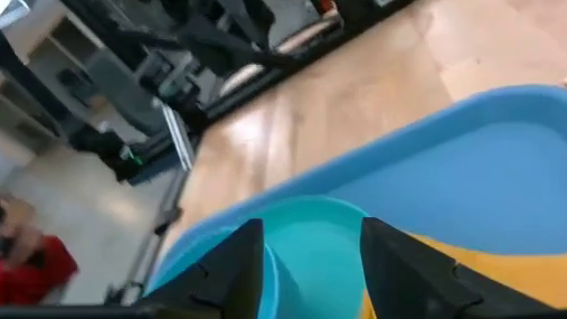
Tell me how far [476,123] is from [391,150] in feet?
0.238

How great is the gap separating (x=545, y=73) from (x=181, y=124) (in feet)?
1.846

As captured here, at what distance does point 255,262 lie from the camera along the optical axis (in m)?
0.084

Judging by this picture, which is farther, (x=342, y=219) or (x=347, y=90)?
(x=347, y=90)

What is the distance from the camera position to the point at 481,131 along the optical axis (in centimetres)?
30.7

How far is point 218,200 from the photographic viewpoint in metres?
0.507

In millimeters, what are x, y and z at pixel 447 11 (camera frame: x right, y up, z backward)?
(211, 190, -474)

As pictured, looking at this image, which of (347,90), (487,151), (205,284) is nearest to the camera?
(205,284)

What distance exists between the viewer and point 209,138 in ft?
2.292

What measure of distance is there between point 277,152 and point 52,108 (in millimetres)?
501

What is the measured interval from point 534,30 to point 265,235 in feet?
1.066

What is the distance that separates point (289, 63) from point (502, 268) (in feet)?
1.608

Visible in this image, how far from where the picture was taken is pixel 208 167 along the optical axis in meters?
0.604

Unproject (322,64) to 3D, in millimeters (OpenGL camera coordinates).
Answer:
(64, 156, -602)

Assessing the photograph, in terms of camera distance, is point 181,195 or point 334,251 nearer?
point 334,251

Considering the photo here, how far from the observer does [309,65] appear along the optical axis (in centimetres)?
63.0

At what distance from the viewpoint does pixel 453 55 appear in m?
0.405

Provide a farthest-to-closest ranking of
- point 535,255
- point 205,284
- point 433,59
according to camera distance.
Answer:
point 433,59, point 535,255, point 205,284

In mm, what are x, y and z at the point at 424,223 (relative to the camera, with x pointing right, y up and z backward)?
(109, -50, -282)

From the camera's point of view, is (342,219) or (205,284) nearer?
(205,284)

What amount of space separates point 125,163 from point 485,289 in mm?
856

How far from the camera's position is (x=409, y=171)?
32.6 cm

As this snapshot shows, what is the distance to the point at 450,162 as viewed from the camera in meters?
0.306
